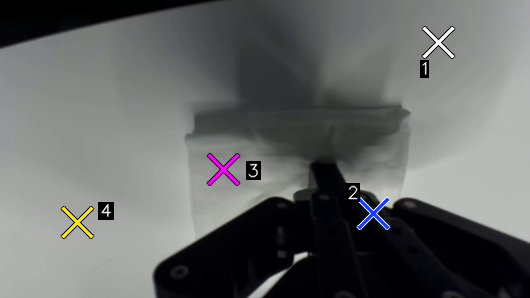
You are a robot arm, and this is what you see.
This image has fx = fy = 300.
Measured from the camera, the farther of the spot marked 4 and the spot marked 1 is the spot marked 4.
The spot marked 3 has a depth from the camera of 168 millimetres.
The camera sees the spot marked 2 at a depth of 116 millimetres.
